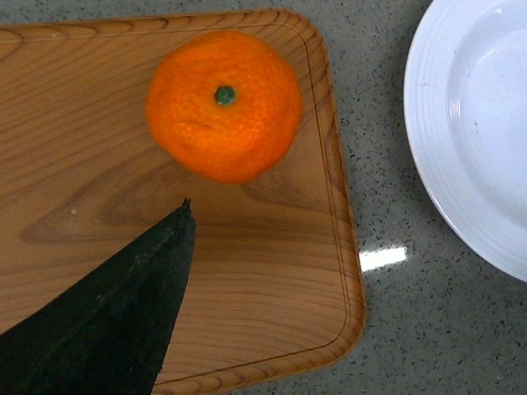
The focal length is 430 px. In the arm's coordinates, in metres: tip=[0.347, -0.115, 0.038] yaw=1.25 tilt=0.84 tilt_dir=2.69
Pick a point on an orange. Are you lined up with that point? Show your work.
Orange: pixel (225, 98)
Going straight down, the gripper lands at: (300, 256)
Offset right in the image ≈ -0.043 m
Offset up in the image ≈ 0.059 m
Image right, in the arm's axes = (cos(yaw), sin(yaw)) = (cos(1.25), sin(1.25)) = (0.315, 0.949)
Image up, in the arm's axes = (-sin(yaw), cos(yaw)) = (-0.949, 0.315)
Move = offset right × image right + offset up × image up = -0.043 × (0.315, 0.949) + 0.059 × (-0.949, 0.315) = (-0.070, -0.022) m
Target = tip + move = (0.347, -0.115) + (-0.070, -0.022) = (0.277, -0.137) m
Length of the move = √((-0.070)² + (-0.022)²) = 0.073 m
Lined up (within 0.02 m)? 0.073 ≥ 0.02, so no
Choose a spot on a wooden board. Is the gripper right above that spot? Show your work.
Wooden board: pixel (81, 179)
Going straight down, the gripper lands at: (300, 256)
Offset right in the image ≈ -0.122 m
Offset up in the image ≈ 0.036 m
Image right, in the arm's axes = (cos(yaw), sin(yaw)) = (cos(1.25), sin(1.25)) = (0.315, 0.949)
Image up, in the arm's axes = (-sin(yaw), cos(yaw)) = (-0.949, 0.315)
Move = offset right × image right + offset up × image up = -0.122 × (0.315, 0.949) + 0.036 × (-0.949, 0.315) = (-0.073, -0.104) m
Target = tip + move = (0.347, -0.115) + (-0.073, -0.104) = (0.274, -0.219) m
Length of the move = √((-0.073)² + (-0.104)²) = 0.127 m
Lined up (within 0.02 m)? 0.127 ≥ 0.02, so no
